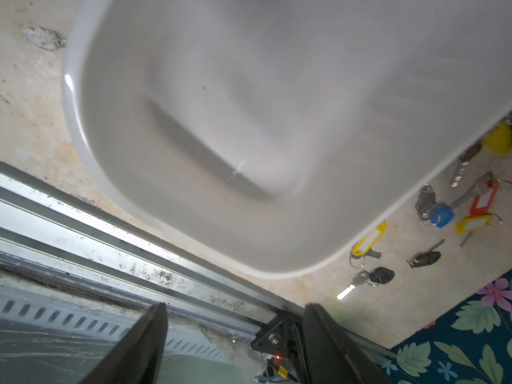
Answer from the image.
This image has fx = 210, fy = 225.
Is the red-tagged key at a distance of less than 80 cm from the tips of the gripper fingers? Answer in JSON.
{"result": true}
